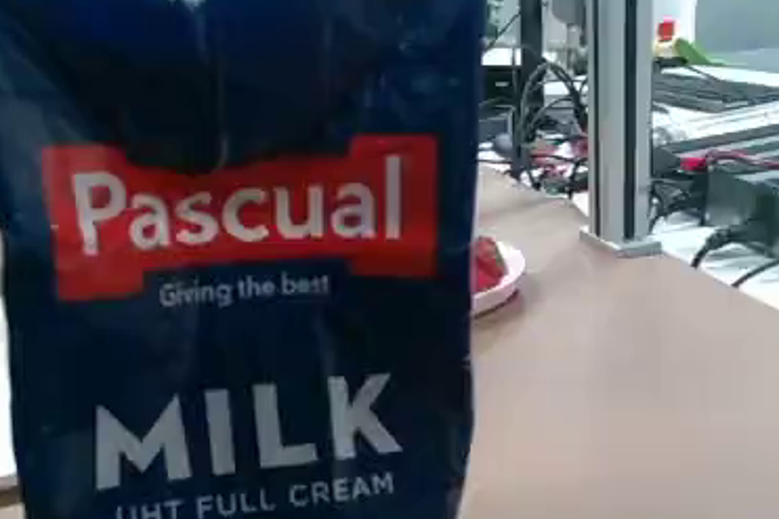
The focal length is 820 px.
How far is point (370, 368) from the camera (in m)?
0.101
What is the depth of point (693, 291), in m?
0.606
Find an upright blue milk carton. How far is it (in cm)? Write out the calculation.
Pixel: (238, 385)
Edges: (12, 380), (472, 387)
Span in the image = √((472 - 12)² + (387 - 380)²) = 460 px
Actual span ≈ 5.6 cm
Distance = focal length × actual span / span in the image = 820 × 5.6 / 460 = 10.0 cm
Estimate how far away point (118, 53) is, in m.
0.086
